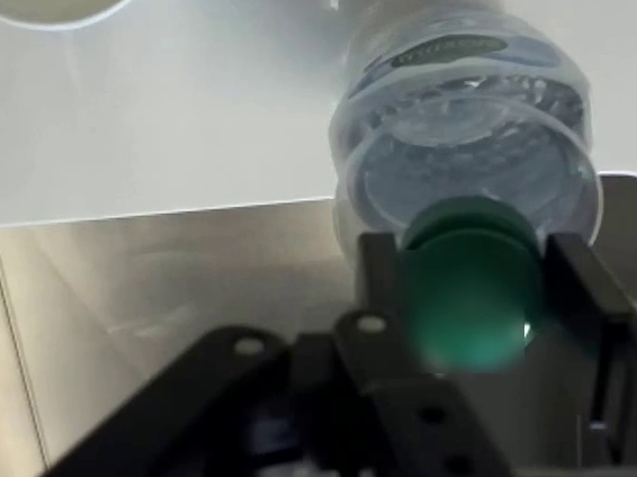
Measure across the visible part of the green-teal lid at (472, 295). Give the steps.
True size ≈ 3.6 cm
Edges: (466, 197), (477, 370)
Size in pixels = √((477 − 466)² + (370 − 197)²) = 173 px
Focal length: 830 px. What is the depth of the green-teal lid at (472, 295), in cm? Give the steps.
Depth = focal length × true size / size in pixels = 830 × 3.6 / 173 = 17.3 cm
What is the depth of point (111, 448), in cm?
9.7
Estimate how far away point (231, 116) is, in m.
0.394
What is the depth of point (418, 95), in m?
0.218
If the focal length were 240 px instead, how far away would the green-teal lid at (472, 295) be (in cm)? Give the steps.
Depth = focal length × true size / size in pixels = 240 × 3.6 / 173 = 5.0 cm
